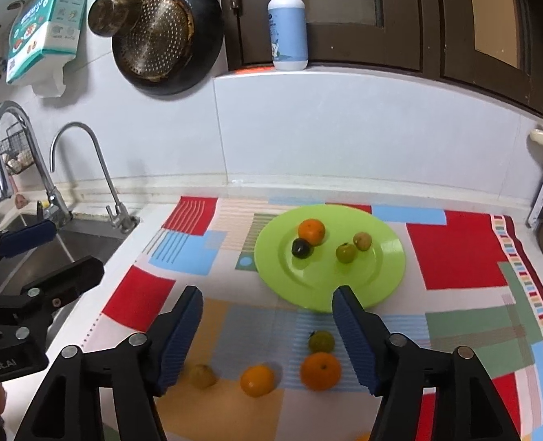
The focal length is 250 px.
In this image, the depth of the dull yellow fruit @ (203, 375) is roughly 209 mm.
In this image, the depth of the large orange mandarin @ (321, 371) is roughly 197 mm.
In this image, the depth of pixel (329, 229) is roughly 405 mm.
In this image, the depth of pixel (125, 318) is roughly 282 mm.
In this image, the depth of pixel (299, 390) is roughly 211 mm.
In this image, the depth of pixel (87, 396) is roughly 48 mm.
